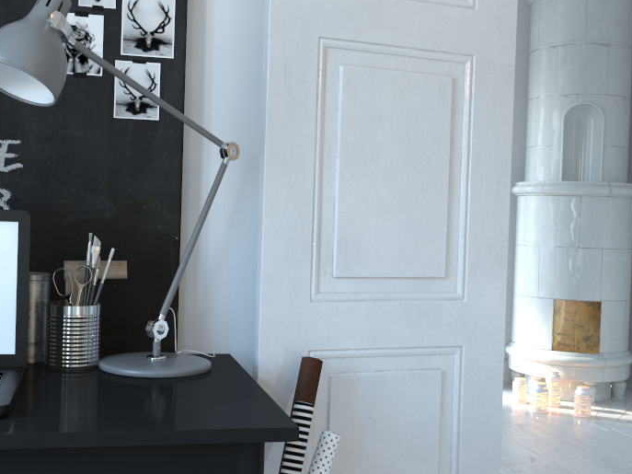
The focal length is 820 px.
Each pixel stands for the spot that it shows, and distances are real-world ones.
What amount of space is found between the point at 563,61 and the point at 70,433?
4.56 metres

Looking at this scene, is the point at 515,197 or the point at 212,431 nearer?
the point at 212,431

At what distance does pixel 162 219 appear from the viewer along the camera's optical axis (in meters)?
1.88

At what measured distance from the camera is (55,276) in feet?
5.97

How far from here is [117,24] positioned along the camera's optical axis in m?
1.84

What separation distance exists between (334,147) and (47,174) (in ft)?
2.16

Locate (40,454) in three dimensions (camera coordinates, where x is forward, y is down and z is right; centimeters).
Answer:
(119, 32, -41)

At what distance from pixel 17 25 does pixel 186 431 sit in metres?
0.74

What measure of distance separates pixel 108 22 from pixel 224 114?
0.35 meters

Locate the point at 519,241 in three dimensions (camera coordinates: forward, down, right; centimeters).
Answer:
(529, 3, 129)

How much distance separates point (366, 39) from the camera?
191 centimetres

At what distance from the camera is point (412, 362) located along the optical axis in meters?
2.00

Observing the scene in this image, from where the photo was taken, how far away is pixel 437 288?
6.64ft

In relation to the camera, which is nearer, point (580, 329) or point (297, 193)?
point (297, 193)

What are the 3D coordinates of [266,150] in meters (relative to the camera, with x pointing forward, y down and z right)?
(1.82, -0.19, -0.11)

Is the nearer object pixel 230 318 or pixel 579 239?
pixel 230 318

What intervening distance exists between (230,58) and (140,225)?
46 cm

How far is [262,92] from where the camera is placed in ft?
6.03

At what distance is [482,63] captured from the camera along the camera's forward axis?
6.71 ft

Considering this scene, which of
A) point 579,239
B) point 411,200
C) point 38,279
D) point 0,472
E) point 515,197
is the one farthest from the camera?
point 515,197

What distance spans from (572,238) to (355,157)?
3423 mm

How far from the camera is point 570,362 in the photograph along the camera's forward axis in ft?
16.3

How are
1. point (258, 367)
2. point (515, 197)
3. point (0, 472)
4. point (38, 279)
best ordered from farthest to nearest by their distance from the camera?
point (515, 197) > point (258, 367) > point (38, 279) > point (0, 472)
